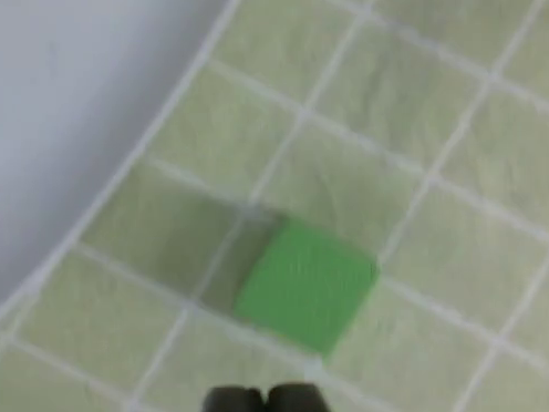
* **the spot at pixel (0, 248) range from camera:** 13.0 in.
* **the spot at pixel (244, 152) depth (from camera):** 13.0 in.
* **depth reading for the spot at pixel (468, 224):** 13.1 in.
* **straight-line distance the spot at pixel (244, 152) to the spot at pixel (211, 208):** 0.8 in.
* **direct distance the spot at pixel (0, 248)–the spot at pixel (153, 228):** 2.0 in.
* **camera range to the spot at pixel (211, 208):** 13.0 in.
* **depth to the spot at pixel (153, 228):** 13.0 in.
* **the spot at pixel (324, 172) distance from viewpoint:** 13.0 in.
